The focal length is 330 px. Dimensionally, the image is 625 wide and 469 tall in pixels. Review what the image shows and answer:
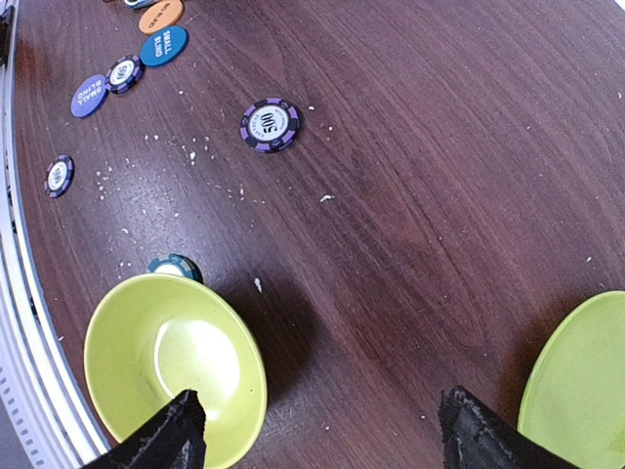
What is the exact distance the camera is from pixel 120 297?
0.522 feet

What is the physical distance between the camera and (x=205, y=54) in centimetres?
24.0

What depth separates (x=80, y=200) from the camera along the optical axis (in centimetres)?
22.7

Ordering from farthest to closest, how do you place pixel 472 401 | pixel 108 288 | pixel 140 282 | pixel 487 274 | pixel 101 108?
1. pixel 101 108
2. pixel 108 288
3. pixel 487 274
4. pixel 140 282
5. pixel 472 401

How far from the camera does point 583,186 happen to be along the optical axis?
0.192 metres

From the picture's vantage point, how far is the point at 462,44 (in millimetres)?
220

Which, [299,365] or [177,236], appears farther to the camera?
[177,236]

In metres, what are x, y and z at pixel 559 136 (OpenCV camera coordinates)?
(0.185, -0.074, 0.200)

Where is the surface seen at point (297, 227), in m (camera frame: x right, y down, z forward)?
(-0.012, -0.003, 0.206)

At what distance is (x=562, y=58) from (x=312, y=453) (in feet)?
1.222

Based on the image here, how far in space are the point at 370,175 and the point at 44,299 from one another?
0.287 meters

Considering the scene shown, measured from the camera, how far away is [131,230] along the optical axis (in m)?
0.217

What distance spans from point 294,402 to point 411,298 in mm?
97

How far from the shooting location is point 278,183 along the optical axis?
213 mm

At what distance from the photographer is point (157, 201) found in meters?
0.219

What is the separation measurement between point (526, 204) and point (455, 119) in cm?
7.7

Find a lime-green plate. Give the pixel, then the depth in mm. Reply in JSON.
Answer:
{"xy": [581, 382], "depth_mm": 164}

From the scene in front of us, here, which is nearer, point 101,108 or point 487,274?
point 487,274
